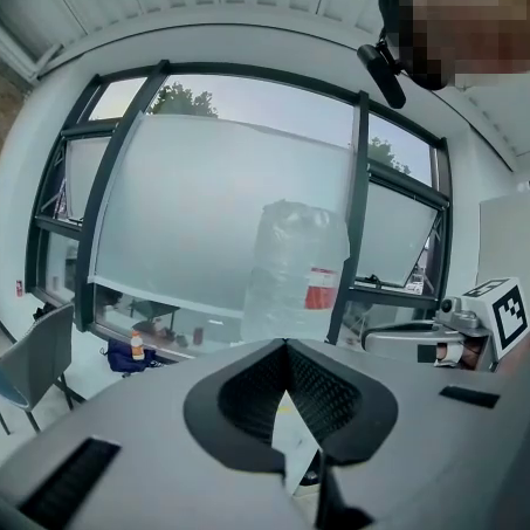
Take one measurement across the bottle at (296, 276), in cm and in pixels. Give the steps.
Physical size ~ 22.4 cm
Edges: (253, 268), (338, 284)
Size in pixels = sqrt((338 - 253)**2 + (284 - 268)**2) = 86 px
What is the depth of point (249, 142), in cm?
101.6
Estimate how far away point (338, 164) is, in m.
1.09
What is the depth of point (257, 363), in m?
0.08
